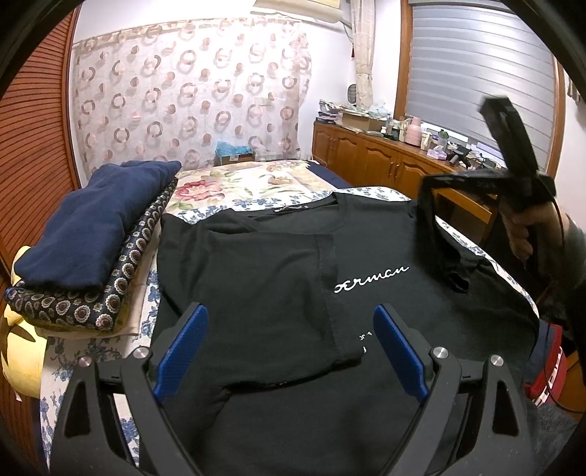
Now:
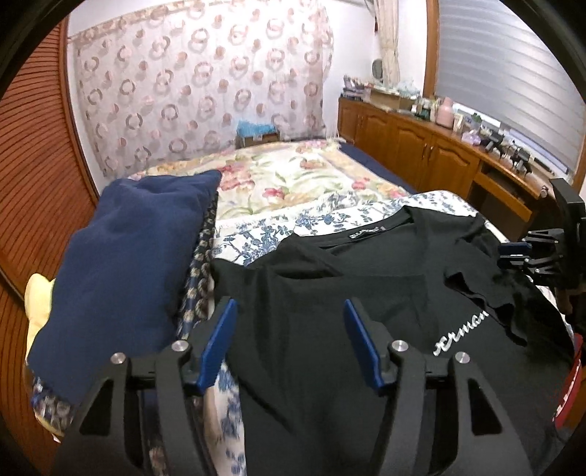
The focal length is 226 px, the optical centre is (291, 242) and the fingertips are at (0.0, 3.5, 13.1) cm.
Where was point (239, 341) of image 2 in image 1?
[167, 265]
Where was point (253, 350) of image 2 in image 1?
[176, 271]
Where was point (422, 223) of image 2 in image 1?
[345, 204]
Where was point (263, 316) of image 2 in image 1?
[189, 251]
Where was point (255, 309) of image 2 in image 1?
[185, 247]
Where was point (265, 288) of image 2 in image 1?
[194, 236]
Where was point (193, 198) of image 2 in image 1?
[154, 171]
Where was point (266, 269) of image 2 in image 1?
[199, 224]
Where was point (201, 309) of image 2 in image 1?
[139, 244]
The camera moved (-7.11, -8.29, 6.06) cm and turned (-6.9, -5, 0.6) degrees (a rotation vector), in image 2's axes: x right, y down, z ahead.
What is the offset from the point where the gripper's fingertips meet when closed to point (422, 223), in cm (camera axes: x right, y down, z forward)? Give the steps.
In image 1: (345, 204)
Lens distortion: too large to triangulate
Estimated depth ≈ 29.8 cm
Right of the camera ≈ 19.7 cm
Down from the camera ≈ -2.9 cm
From the fingertips = (right, down, depth) − fingertips = (19.7, -2.9, 29.8) − (0.0, 3.5, 13.1) = (19.7, -6.4, 16.7) cm
Is that point where the fingertips would close? no
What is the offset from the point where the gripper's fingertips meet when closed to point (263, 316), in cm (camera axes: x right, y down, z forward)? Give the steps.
In image 1: (189, 251)
Lens distortion: small
With the camera's turn undone = (189, 251) rotated by (6.9, 5, -0.6) degrees = (212, 225)
Parallax in y = 225 − 316 = -91 px
Pixels from centre = 225 − 242 = -17 px
Depth = (focal length × move down − pixels from centre × move ahead) / parallax = (226 × (-8.29) − (-17) × 6.06) / (-91) = (-1873.54 − (-103.02)) / (-91) = -1770.52 / (-91) = 19.5 cm
Right of the camera ≈ -2.5 cm
Down from the camera ≈ 6.7 cm
From the fingertips = (right, down, depth) − fingertips = (-2.5, 6.7, 19.5) − (0.0, 3.5, 13.1) = (-2.5, 3.2, 6.4) cm
Is that point where the fingertips would close? no
